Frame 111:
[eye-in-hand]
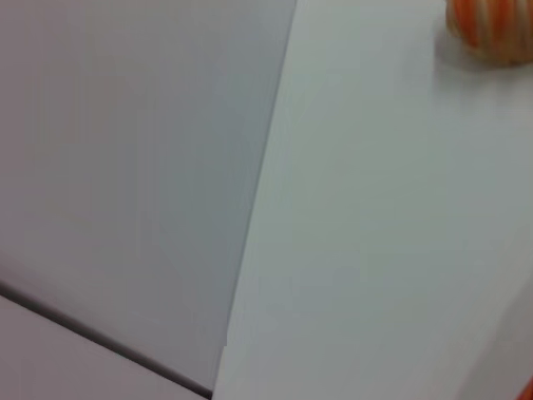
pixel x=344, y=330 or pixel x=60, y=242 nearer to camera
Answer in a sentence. Out of pixel x=344, y=330 and pixel x=60, y=242, closest to the camera is pixel x=60, y=242.
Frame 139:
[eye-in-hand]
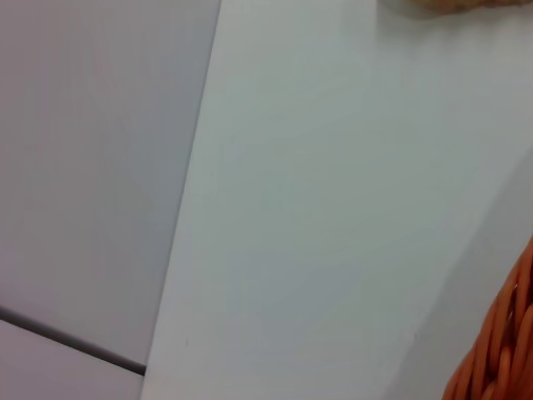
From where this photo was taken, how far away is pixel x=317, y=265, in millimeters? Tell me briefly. The camera is separated from pixel x=317, y=265 by 301 mm.
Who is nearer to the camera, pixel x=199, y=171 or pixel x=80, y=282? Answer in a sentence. In the comparison between pixel x=199, y=171 and pixel x=80, y=282, the closer to the camera is pixel x=80, y=282.
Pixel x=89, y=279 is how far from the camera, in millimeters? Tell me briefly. Looking through the camera, pixel x=89, y=279 is about 273 mm away.
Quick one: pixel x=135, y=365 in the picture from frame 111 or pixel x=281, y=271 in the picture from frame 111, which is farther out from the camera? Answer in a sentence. Comparing pixel x=281, y=271 in the picture from frame 111 with pixel x=135, y=365 in the picture from frame 111, the object at greater depth is pixel x=281, y=271 in the picture from frame 111.
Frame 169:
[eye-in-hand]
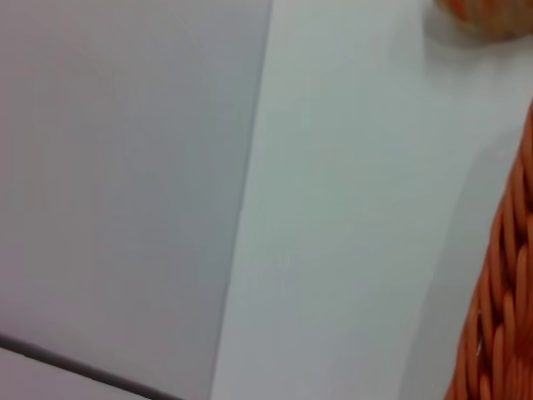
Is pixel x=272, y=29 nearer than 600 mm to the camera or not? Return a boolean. True
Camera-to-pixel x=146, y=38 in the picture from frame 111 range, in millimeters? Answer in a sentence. The distance from the camera to pixel x=146, y=38 in the picture from frame 111 comes out to 288 mm.
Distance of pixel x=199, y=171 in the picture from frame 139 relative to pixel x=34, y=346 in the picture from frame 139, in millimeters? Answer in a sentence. Going straight from pixel x=34, y=346 in the picture from frame 139 to pixel x=199, y=171 in the picture from frame 139 covers 136 mm.
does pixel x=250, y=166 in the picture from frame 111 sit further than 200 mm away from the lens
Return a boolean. True
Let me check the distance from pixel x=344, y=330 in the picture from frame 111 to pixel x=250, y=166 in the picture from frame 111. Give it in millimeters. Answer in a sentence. The actual distance between pixel x=344, y=330 in the picture from frame 111 and pixel x=250, y=166 in the picture from frame 111 is close to 113 mm.
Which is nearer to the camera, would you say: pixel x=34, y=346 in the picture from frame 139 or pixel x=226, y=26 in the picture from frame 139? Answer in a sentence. In the comparison between pixel x=34, y=346 in the picture from frame 139 and pixel x=226, y=26 in the picture from frame 139, the closer to the camera is pixel x=34, y=346 in the picture from frame 139.
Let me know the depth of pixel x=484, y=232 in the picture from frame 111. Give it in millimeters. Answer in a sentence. Pixel x=484, y=232 in the picture from frame 111 lies at roughly 314 mm from the camera.
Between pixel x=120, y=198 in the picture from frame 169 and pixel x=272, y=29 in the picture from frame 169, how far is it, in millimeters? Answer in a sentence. Pixel x=272, y=29 in the picture from frame 169 and pixel x=120, y=198 in the picture from frame 169 sit about 186 mm from each other.
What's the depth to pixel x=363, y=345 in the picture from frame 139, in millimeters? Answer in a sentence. Pixel x=363, y=345 in the picture from frame 139 appears at a camera distance of 277 mm.
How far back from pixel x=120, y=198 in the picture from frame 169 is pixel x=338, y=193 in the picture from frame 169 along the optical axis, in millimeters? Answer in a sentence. The depth gap between pixel x=120, y=198 in the picture from frame 169 and the farther pixel x=338, y=193 in the picture from frame 169 is 67 mm.
